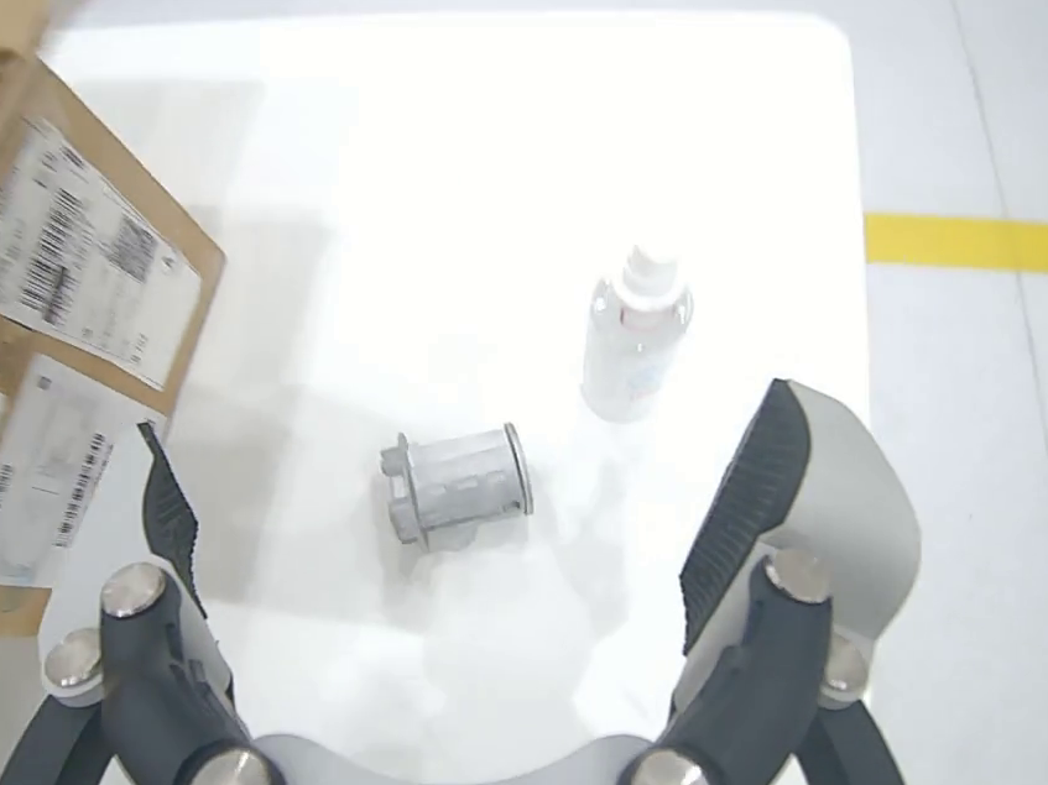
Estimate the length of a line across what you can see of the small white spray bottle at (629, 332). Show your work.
Actual size ≈ 3.6 cm
Opposite edges: (588, 318), (677, 348)
Apparent size = √((677 - 588)² + (348 - 318)²) = 94 px
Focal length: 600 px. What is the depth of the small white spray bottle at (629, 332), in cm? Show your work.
Distance from the camera = focal length × actual size / apparent size = 600 × 3.6 / 94 = 23.0 cm
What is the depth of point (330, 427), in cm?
32.8
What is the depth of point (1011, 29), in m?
1.075
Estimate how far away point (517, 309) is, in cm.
33.4
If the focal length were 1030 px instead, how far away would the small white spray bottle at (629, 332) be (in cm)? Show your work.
Distance from the camera = focal length × actual size / apparent size = 1030 × 3.6 / 94 = 39.4 cm
